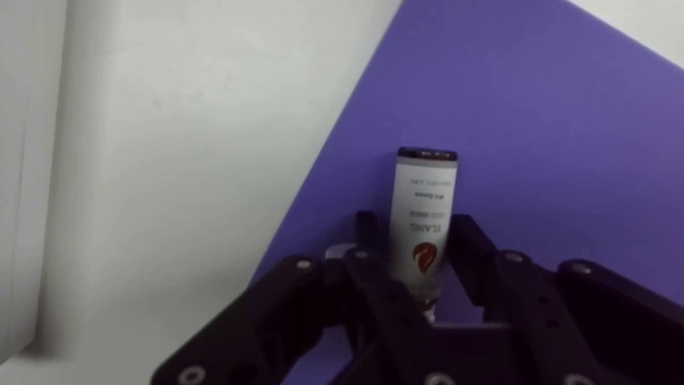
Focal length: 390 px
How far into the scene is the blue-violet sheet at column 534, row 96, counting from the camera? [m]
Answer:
0.162 m
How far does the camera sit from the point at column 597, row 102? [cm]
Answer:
16.2 cm
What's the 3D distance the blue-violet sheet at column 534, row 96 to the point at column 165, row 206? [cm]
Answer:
16.6 cm
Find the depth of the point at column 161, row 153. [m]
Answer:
0.172 m
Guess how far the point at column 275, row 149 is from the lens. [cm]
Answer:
17.0 cm
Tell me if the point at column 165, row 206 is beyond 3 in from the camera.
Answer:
yes
